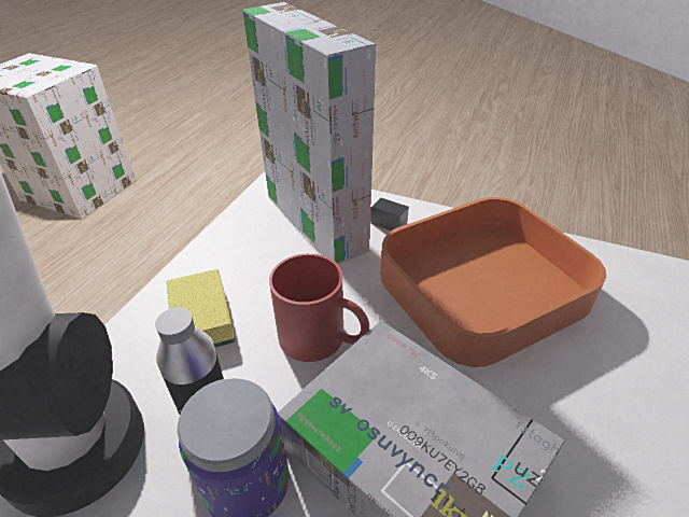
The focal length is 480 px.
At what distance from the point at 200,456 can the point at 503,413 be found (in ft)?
0.830

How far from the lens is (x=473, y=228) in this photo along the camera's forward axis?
2.329ft

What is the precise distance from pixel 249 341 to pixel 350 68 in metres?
0.320

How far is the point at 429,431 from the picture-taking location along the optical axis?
41.0 cm

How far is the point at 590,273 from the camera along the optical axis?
59.7 centimetres

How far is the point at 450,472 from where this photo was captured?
38.4 cm

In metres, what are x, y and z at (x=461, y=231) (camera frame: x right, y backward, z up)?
(0.169, -0.699, 0.040)

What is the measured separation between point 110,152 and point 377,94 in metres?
1.393

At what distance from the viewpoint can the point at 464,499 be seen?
0.368m

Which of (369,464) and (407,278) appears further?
(407,278)

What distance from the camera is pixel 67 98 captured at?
5.227ft

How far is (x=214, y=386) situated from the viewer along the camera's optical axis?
0.386 m

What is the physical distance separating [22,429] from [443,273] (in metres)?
0.477

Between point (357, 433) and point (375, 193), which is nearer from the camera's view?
point (357, 433)

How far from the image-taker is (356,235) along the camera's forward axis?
0.645m

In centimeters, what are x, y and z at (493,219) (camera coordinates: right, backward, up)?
(21.7, -70.6, 5.7)

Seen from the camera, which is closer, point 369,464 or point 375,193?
point 369,464
